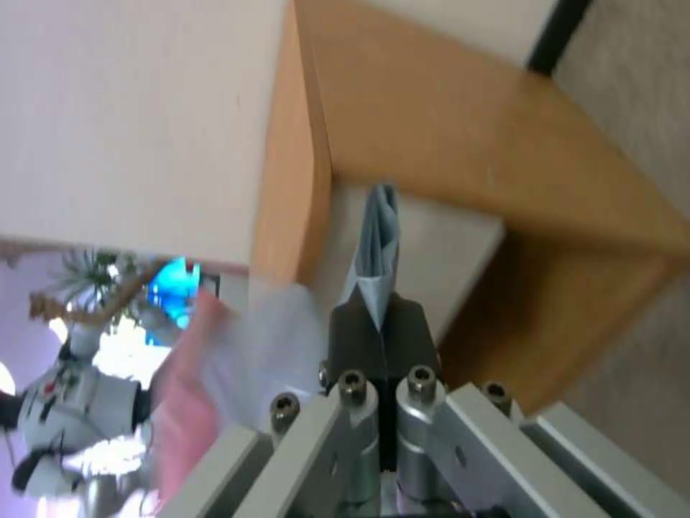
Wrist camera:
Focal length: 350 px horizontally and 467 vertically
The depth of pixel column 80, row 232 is 60 cm.
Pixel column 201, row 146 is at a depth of 56 cm.
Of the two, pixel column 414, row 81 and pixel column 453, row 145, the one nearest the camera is pixel column 453, row 145.
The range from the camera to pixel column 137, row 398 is 146 cm.
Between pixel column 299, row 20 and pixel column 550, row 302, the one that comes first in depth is pixel column 299, row 20.
